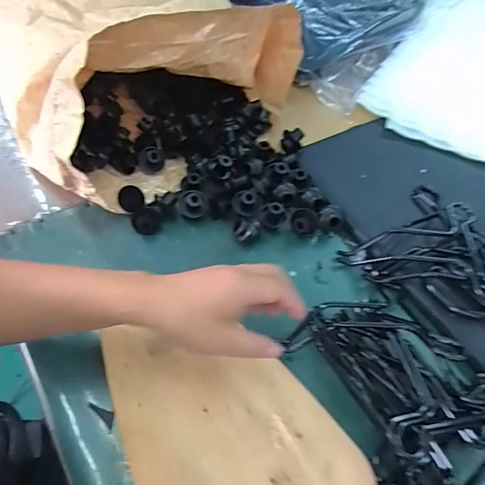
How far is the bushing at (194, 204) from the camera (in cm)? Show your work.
Endpoints: (176, 205), (208, 205)
True size ≈ 4.6 cm
Size in pixels = 208 - 176 = 32 px
Focal length ≈ 400 px
Distance from the camera = focal length · true size / size in pixels = 400 · 4.6 / 32 = 57.5 cm
